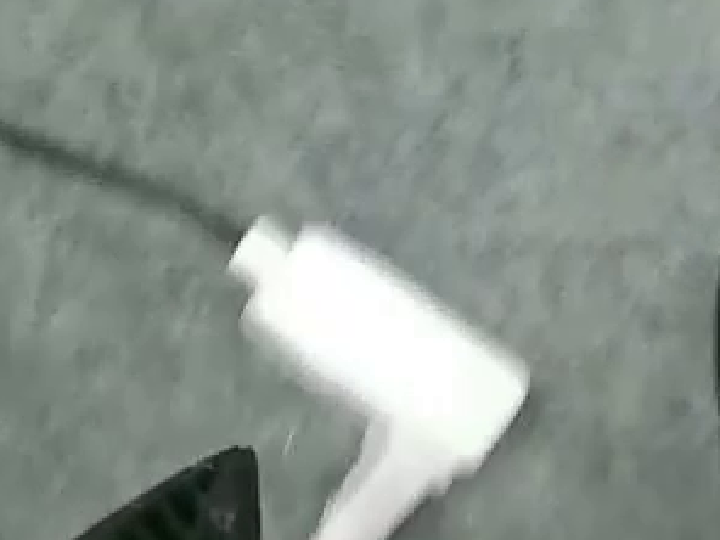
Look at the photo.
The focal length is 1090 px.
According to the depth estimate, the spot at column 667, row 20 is 24 cm from the camera.
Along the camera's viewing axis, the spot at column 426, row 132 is 22 cm out.
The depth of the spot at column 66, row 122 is 20 cm.
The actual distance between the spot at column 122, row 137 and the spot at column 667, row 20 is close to 12 cm.
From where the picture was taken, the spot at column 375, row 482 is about 20 cm away.
